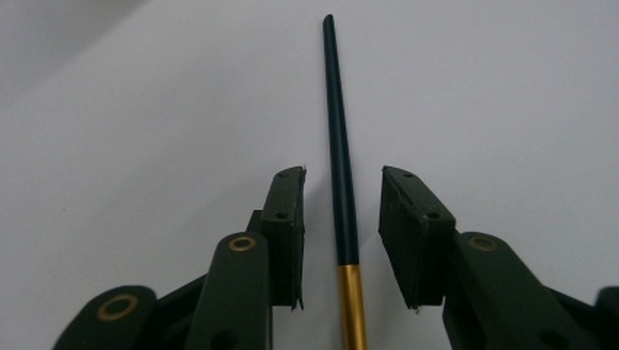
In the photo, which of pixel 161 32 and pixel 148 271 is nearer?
pixel 148 271

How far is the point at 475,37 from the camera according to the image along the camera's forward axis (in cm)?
14.1

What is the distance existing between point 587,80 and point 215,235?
0.542ft

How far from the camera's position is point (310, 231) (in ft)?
0.390

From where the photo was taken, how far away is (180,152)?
0.131 m

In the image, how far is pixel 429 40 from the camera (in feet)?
0.464

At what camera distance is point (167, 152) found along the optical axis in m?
0.131

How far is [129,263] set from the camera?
118 millimetres

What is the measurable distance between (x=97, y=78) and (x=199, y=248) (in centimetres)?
9.4

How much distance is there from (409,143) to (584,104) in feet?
0.245

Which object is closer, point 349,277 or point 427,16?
point 349,277

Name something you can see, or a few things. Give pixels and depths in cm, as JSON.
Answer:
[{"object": "dark stick", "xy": [336, 146], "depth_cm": 12.7}]

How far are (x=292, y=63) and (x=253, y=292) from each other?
110 millimetres

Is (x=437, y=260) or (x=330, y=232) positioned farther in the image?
(x=330, y=232)

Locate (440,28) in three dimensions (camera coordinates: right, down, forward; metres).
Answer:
(0.059, -0.067, 0.143)

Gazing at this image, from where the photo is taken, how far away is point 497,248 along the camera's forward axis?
66 mm

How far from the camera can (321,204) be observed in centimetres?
12.2

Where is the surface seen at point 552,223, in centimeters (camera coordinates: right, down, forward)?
(8.9, 1.8, 11.5)
